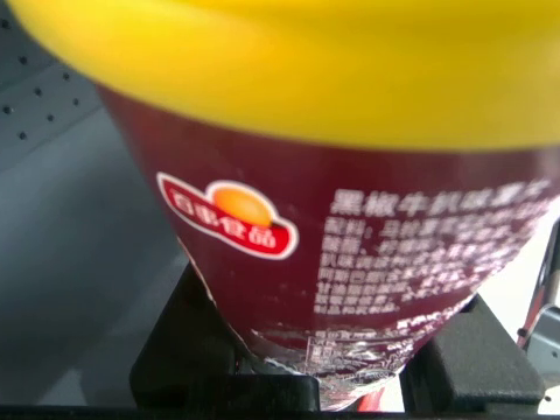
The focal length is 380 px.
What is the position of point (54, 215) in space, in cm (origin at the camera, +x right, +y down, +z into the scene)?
(-15.2, 0.3, 25.5)

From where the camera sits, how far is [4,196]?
260mm

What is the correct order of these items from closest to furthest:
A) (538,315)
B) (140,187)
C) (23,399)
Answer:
(23,399)
(140,187)
(538,315)

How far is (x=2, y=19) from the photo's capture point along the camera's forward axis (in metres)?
0.24

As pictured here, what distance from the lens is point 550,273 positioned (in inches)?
16.68

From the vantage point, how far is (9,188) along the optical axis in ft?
0.87

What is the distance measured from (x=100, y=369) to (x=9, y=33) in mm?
219

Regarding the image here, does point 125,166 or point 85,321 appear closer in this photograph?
point 85,321

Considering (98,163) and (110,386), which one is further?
(98,163)

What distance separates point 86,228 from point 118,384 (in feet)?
0.34

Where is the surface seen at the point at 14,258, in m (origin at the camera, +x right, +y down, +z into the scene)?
(-0.163, 0.030, 0.232)

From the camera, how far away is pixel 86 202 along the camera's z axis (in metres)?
0.26

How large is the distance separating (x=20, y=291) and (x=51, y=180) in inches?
3.47

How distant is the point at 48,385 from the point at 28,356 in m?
0.02

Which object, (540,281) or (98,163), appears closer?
(98,163)

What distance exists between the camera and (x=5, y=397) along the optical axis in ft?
0.61

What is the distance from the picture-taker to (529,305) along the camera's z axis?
1.397 ft

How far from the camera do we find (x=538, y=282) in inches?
17.19

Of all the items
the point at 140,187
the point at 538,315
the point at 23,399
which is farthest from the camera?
the point at 538,315

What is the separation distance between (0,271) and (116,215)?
73 millimetres

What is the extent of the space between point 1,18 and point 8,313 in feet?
0.59

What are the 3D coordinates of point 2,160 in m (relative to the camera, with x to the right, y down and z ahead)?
(-0.205, -0.037, 0.281)

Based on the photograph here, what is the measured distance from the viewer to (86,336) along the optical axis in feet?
0.69
